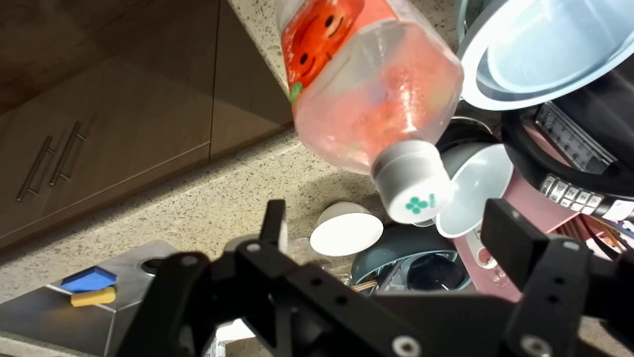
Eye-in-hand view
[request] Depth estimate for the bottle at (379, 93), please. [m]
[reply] Close to 0.167 metres.
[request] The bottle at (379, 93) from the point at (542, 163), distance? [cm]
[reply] Estimated: 30.6 centimetres.
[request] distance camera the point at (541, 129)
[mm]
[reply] Depth: 463 millimetres.
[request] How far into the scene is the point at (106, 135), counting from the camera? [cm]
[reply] Maybe 81.6 centimetres.
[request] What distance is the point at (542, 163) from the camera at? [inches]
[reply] The depth is 15.3 inches.
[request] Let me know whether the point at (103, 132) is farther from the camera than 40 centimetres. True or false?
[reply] True.
